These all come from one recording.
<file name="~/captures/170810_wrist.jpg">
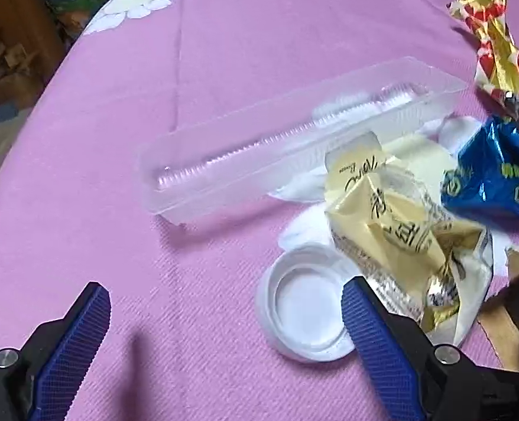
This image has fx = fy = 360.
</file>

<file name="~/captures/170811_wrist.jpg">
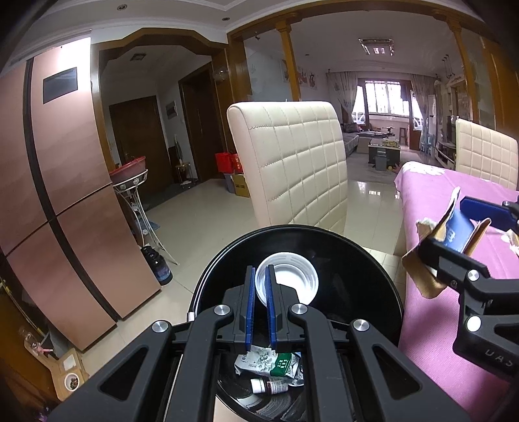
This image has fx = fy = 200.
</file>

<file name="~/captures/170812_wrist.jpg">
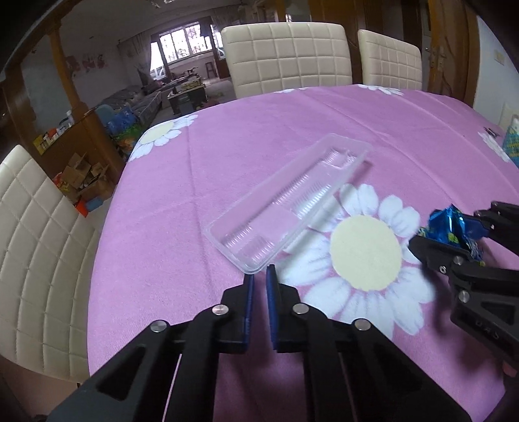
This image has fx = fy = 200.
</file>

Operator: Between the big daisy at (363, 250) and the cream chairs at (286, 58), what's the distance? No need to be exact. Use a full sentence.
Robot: The distance separating the big daisy at (363, 250) and the cream chairs at (286, 58) is roughly 562 mm.
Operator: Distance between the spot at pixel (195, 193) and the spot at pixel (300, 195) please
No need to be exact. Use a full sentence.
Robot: The spot at pixel (195, 193) and the spot at pixel (300, 195) are 105 mm apart.
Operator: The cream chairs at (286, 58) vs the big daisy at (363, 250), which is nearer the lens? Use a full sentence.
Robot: The cream chairs at (286, 58) and the big daisy at (363, 250) differ in depth, and the closer of them is the big daisy.
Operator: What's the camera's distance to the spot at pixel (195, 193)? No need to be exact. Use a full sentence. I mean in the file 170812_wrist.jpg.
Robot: The camera sees the spot at pixel (195, 193) at a depth of 195 mm.
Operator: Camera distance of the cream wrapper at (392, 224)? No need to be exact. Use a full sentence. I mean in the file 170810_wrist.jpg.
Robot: Looking through the camera, the cream wrapper at (392, 224) is about 117 mm away.
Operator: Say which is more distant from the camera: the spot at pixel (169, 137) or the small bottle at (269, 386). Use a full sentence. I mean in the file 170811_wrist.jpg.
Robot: Of the spot at pixel (169, 137) and the small bottle at (269, 386), the more distant from the viewpoint is the spot at pixel (169, 137).
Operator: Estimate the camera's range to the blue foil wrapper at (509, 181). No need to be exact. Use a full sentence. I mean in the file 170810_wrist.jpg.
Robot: The range from the camera to the blue foil wrapper at (509, 181) is 121 mm.
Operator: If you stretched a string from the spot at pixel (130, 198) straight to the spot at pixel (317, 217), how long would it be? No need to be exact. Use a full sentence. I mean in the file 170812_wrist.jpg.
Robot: The distance separating the spot at pixel (130, 198) and the spot at pixel (317, 217) is roughly 216 mm.
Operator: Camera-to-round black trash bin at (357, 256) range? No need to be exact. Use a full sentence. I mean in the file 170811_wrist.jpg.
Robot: The round black trash bin at (357, 256) lies at roughly 216 mm from the camera.
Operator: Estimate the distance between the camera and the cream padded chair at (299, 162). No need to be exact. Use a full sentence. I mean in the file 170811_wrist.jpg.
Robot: The distance from the camera to the cream padded chair at (299, 162) is 404 mm.
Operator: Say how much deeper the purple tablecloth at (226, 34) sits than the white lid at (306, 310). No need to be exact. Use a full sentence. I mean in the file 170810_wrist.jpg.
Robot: Measured from the camera, the purple tablecloth at (226, 34) sits behind the white lid at (306, 310) by 154 mm.
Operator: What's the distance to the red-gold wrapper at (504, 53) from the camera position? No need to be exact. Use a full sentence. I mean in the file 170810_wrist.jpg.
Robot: The camera is separated from the red-gold wrapper at (504, 53) by 190 mm.
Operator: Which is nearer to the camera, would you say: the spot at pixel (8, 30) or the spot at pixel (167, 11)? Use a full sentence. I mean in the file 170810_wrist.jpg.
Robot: In the depth comparison of the spot at pixel (8, 30) and the spot at pixel (167, 11), the closer one is the spot at pixel (167, 11).
